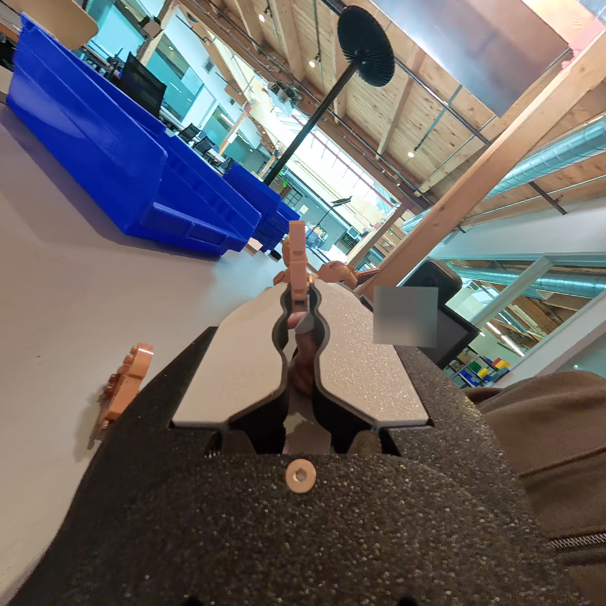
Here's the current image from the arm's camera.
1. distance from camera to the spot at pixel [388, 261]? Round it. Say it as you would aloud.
one hundred seventy-seven centimetres
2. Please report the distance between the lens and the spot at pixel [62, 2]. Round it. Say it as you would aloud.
one hundred twenty-five centimetres
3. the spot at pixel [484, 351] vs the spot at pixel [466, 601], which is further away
the spot at pixel [484, 351]
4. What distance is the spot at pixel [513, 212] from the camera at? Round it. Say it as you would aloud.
three hundred eighty-seven centimetres
